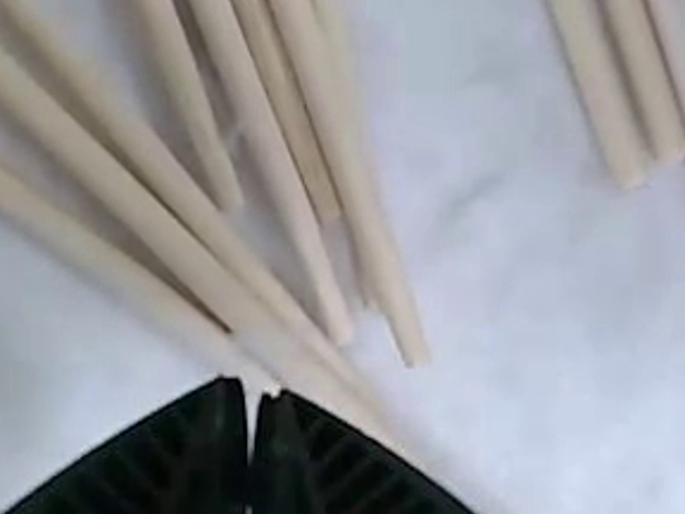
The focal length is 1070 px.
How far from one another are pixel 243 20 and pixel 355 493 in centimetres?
8.2

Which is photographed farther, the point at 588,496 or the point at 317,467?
the point at 588,496

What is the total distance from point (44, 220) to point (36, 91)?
0.062 ft

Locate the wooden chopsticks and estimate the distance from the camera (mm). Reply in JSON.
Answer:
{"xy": [220, 74], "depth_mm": 164}

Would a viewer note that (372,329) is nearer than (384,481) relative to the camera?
No

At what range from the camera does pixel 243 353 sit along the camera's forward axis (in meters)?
0.164

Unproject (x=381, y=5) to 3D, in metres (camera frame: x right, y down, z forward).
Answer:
(0.006, -0.039, 0.168)

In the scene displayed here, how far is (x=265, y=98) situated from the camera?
0.536 feet

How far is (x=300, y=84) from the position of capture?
166 mm

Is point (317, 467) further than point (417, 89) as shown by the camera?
No

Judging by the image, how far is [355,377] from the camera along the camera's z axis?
6.59 inches

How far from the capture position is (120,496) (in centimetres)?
10.9

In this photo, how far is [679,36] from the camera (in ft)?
0.582

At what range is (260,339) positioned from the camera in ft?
0.539

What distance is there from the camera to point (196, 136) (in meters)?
0.162

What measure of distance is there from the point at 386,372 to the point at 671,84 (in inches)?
2.62

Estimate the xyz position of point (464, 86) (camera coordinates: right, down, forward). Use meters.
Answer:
(0.019, -0.027, 0.171)
